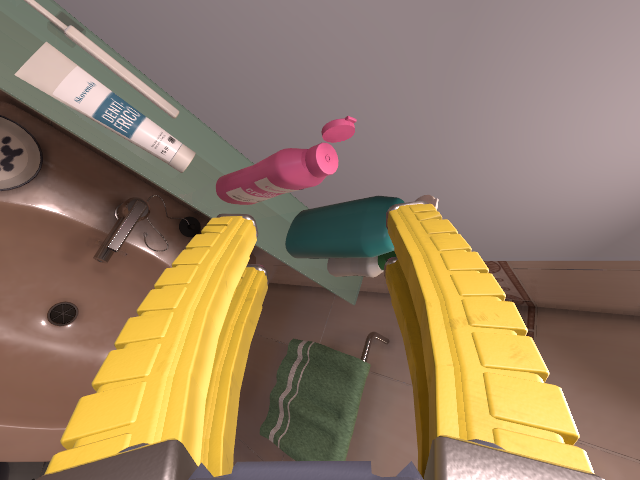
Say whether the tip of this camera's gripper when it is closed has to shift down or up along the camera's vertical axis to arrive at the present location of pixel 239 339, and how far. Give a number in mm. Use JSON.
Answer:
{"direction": "down", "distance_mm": 33}

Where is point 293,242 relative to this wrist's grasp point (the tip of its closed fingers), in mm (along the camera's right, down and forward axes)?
(-42, -2, 310)

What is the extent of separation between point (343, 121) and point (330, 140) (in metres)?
0.028

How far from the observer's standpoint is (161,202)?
70.1 cm

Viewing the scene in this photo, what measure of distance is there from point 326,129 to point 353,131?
2.8 centimetres

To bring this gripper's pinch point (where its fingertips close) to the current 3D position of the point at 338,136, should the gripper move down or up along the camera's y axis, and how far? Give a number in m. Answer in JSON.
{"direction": "up", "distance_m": 0.106}

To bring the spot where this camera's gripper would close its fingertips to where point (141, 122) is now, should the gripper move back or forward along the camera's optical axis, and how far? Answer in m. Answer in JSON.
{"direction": "forward", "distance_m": 0.176}

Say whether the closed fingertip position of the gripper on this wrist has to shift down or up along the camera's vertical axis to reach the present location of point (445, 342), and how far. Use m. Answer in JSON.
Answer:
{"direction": "down", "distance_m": 0.019}

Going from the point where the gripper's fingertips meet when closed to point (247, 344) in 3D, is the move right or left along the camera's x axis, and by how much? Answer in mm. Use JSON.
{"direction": "left", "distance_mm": 32}

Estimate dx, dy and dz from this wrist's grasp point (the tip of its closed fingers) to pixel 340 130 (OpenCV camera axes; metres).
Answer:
(0.017, -0.108, 0.128)

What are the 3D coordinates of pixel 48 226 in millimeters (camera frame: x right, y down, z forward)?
(-543, -27, 592)

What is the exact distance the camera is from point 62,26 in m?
0.296

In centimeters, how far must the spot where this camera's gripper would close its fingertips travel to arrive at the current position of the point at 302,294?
96.8

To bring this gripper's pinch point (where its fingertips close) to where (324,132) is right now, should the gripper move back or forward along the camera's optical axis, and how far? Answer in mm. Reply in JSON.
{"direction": "forward", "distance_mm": 127}

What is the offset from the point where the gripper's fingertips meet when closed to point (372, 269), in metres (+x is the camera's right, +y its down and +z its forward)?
(0.082, 0.041, 0.325)

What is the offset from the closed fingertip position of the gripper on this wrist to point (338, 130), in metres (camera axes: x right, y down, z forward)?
(0.016, -0.108, 0.128)

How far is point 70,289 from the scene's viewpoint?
0.672 metres

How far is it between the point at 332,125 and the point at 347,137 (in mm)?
28

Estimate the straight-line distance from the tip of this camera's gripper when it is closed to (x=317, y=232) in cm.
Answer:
27.6

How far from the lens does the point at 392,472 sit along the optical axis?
0.615 m
